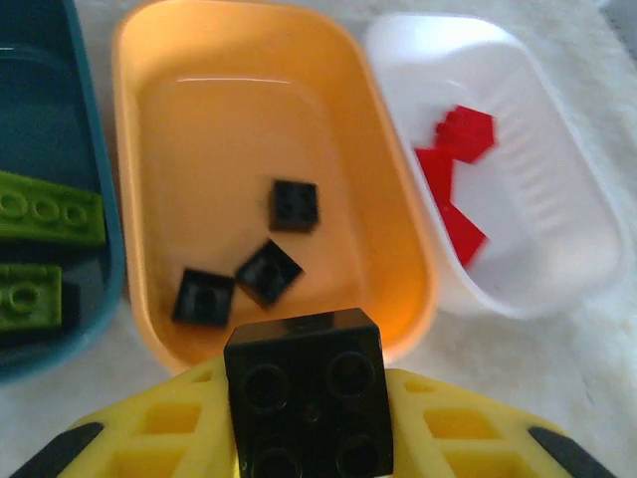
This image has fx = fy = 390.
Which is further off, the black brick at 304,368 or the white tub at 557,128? white tub
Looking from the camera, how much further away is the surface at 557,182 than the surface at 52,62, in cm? 5.6
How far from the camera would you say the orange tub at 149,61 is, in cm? 25.9
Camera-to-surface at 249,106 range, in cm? 30.5
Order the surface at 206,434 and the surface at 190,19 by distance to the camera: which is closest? surface at 206,434
